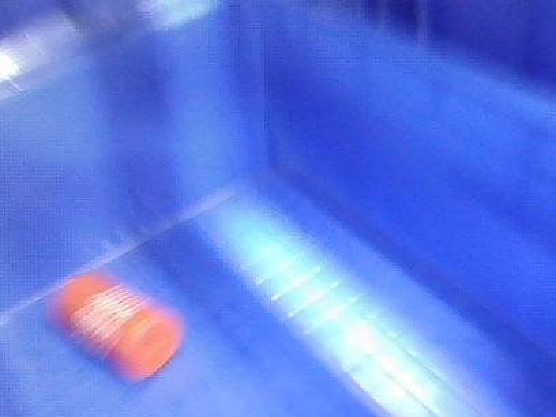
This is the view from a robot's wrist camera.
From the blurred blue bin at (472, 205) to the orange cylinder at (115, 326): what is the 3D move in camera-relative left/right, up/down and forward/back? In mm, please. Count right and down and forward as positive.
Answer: [-235, 78, 43]
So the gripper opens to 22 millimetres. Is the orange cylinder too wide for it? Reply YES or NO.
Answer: YES.
